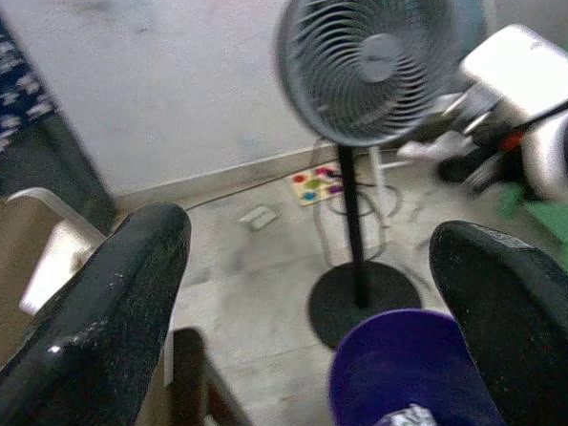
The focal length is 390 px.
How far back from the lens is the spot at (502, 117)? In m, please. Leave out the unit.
0.253

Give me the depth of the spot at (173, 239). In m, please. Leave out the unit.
0.087

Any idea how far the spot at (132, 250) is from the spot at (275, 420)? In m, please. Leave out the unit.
0.912

